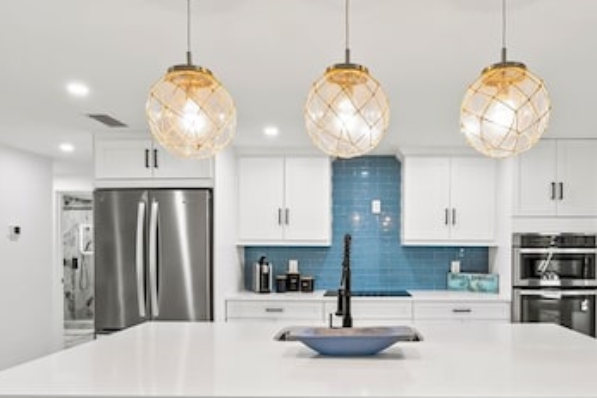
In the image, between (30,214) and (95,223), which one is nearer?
(95,223)

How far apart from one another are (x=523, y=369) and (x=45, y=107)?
335 centimetres

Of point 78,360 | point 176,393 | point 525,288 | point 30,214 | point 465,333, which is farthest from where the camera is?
point 30,214

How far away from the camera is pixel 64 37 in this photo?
2.53 m

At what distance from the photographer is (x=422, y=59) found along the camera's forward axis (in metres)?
2.65

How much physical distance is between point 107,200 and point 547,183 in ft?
11.5

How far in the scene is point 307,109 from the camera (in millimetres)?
1877

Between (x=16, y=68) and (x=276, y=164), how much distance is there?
2192 mm

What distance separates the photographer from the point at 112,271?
448cm

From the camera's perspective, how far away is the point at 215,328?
8.49 ft

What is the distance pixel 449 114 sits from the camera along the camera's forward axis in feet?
11.8

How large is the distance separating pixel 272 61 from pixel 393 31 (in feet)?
2.17

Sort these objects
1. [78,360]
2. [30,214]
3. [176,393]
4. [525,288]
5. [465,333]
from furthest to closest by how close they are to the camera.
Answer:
[30,214]
[525,288]
[465,333]
[78,360]
[176,393]

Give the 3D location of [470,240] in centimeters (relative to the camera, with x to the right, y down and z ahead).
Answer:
(146, 35, 450)

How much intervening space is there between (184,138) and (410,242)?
9.71 ft

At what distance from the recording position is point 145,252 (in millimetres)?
4437

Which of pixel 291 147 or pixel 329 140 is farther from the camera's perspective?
pixel 291 147

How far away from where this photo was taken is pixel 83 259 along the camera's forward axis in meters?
8.82

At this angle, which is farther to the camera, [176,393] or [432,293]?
[432,293]

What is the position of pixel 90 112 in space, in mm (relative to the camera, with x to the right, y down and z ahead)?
(-1367, -555, 3868)

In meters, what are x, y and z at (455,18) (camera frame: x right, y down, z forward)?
(0.62, -0.71, 2.18)

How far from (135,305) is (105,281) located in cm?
31

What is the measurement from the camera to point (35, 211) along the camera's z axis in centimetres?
556
